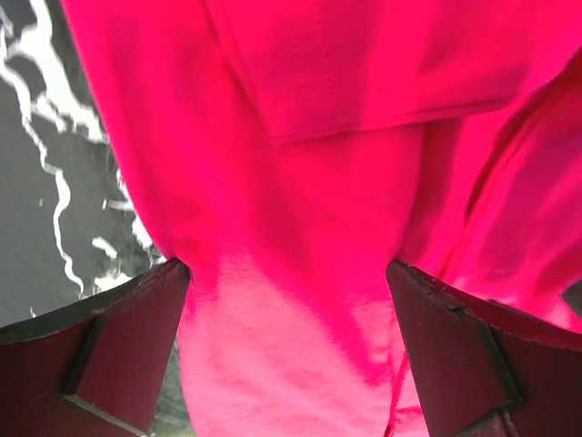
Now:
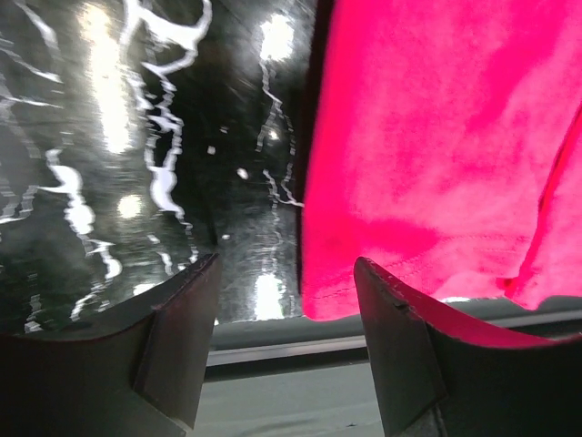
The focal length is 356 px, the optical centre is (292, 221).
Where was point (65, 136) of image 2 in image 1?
out of view
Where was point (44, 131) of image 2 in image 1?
out of view
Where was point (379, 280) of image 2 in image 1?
on the gripper
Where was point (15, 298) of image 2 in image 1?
out of view
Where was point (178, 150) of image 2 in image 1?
out of view
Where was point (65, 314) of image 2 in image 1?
out of view
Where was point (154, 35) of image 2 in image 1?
out of view
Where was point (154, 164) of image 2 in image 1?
out of view
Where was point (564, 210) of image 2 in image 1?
out of view
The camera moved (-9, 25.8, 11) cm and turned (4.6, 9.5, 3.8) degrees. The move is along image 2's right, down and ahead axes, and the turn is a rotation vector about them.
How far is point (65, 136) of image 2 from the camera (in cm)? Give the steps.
Match in image 1: out of view, so can't triangulate
Depth by eye ≈ 12.0 cm
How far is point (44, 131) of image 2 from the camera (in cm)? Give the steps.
Match in image 1: out of view, so can't triangulate
Depth by eye ≈ 11.8 cm
